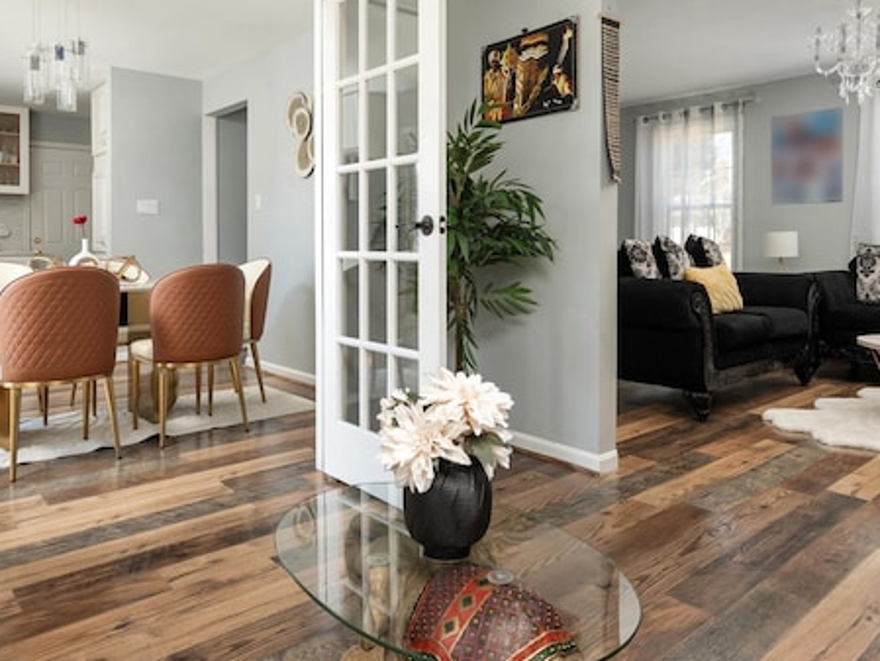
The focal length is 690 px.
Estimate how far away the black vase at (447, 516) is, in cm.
131.8
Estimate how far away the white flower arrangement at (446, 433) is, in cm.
132.3
